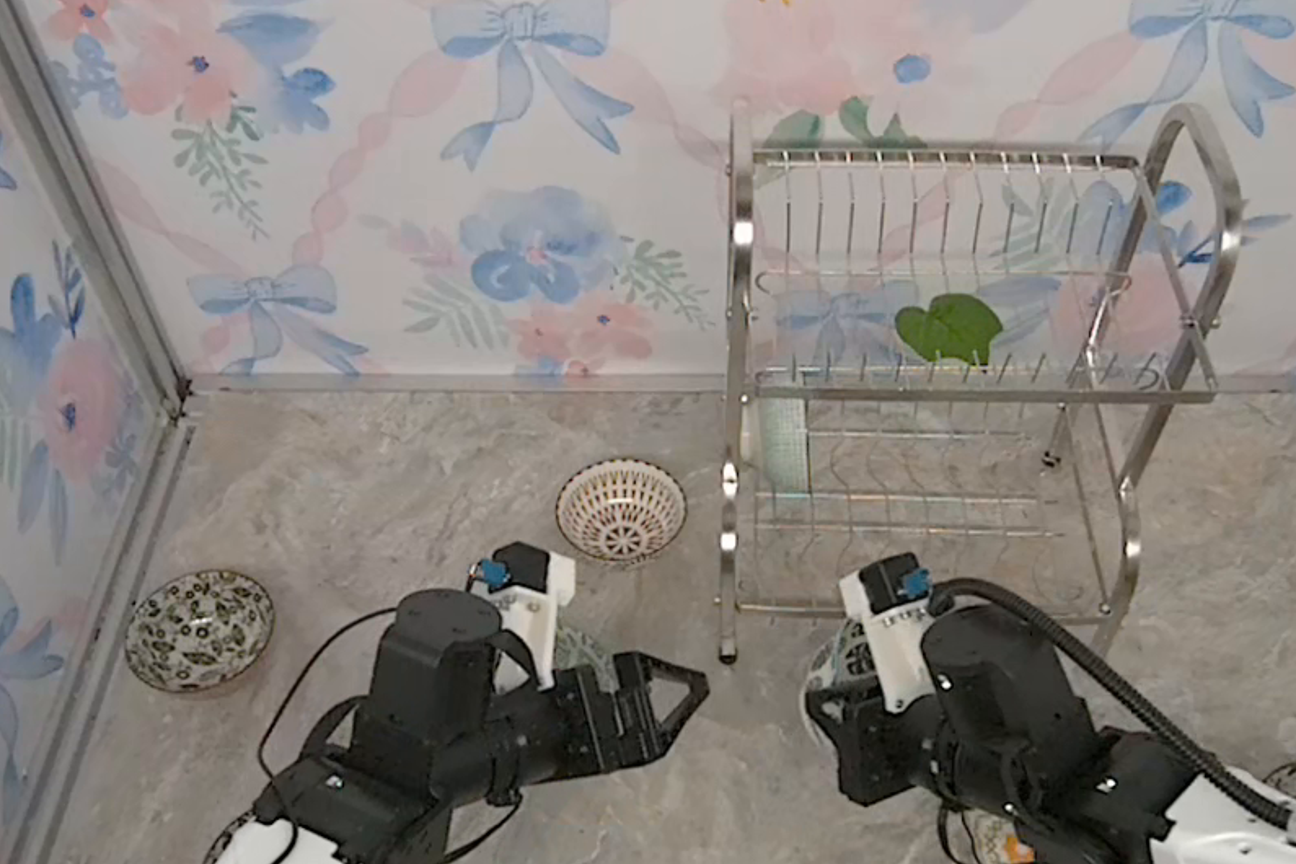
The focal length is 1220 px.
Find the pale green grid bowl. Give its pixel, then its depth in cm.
(780, 432), 103.0 cm
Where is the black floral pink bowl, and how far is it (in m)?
(202, 625), 1.026 m
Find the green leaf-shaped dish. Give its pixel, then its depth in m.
(954, 330), 0.880 m
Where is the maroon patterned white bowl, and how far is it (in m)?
(623, 511), 1.104 m
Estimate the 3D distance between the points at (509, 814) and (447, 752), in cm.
8.1
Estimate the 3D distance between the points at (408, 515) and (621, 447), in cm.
21.4
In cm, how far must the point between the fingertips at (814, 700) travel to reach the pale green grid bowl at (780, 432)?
27.0
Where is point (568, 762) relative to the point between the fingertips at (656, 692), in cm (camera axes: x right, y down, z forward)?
-5.1, 2.9, -8.7
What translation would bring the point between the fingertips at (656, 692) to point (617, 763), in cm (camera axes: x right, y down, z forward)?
-2.1, 2.7, -9.9
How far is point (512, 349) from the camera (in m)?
1.23
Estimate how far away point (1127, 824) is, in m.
0.59
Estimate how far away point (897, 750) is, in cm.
74.0
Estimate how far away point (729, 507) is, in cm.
95.1
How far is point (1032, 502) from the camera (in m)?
1.15
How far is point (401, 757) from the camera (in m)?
0.63
